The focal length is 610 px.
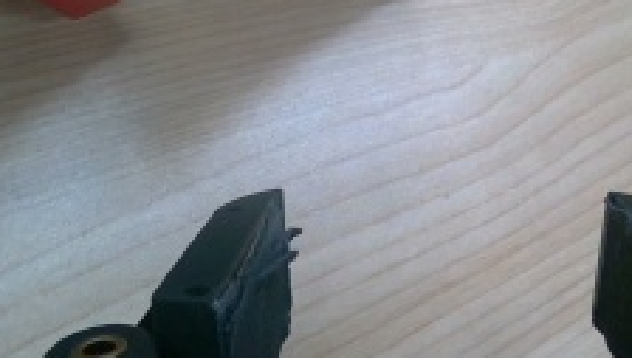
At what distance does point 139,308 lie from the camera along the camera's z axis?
132 mm

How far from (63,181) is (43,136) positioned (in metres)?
0.010

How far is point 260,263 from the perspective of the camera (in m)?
0.086

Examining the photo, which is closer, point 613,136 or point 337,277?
point 337,277

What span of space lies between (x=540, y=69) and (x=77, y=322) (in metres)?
0.142

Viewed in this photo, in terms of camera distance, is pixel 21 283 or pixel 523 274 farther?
pixel 523 274

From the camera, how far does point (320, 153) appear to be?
153 millimetres

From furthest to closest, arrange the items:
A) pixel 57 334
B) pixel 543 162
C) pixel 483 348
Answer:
pixel 543 162, pixel 483 348, pixel 57 334

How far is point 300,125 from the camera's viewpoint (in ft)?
0.506

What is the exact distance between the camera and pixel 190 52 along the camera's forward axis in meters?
0.151

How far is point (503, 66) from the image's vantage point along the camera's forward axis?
6.97 inches

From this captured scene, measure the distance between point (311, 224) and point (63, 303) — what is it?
0.056 metres

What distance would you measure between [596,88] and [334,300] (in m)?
0.109

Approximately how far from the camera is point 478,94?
0.172 metres

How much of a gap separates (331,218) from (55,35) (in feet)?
0.240

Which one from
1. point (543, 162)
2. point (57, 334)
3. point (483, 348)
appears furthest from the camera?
point (543, 162)

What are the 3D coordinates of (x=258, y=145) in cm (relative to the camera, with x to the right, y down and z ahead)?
(-1.3, -0.8, 14.9)

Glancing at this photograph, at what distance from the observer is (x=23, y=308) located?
0.126 m

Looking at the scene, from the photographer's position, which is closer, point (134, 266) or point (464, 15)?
point (134, 266)

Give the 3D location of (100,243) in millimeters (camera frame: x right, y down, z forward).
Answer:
(-45, 14, 134)

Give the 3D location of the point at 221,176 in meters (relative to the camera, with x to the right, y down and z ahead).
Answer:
(-0.021, 0.000, 0.145)

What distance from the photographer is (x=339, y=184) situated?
152 mm

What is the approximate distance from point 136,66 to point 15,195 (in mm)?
39
